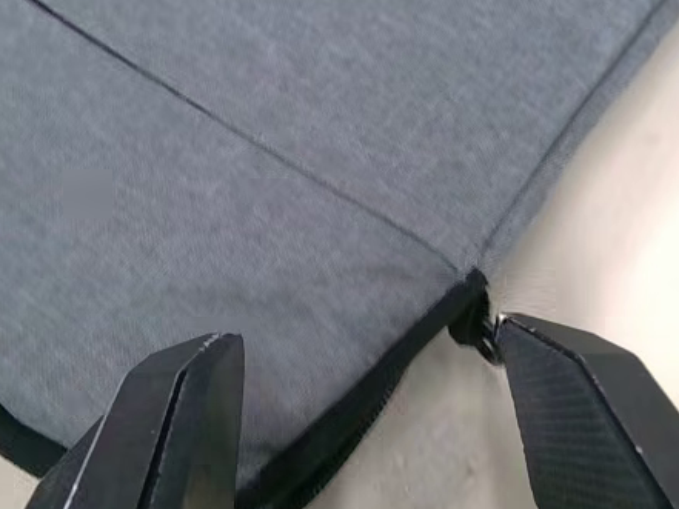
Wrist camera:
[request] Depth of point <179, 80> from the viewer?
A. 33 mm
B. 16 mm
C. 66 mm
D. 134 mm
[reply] D
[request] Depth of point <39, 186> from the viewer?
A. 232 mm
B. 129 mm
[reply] B
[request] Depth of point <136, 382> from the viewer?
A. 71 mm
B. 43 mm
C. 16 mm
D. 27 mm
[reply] A
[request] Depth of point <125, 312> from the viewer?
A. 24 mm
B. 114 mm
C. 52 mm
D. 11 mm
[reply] B
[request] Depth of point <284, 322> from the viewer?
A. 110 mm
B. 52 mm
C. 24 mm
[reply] A
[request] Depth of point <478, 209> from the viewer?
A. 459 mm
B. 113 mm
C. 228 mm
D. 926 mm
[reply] B
